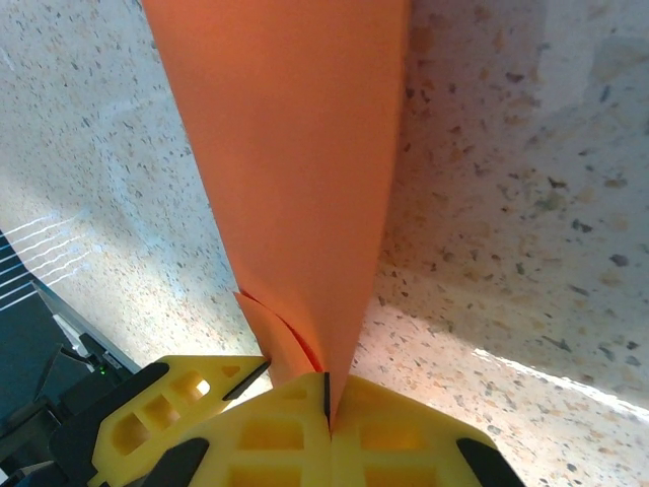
(1) Which way should you move, and how far in each direction, so you point directly at the orange-red paper sheet located at (287, 86)? Use centimeters. Roughly is fine.
Solution: left by 1 and up by 7
(2) So how far away from us is the orange-red paper sheet located at (287, 86) in this picture? Use centimeters. Roughly is fine. Number only.
Solution: 9
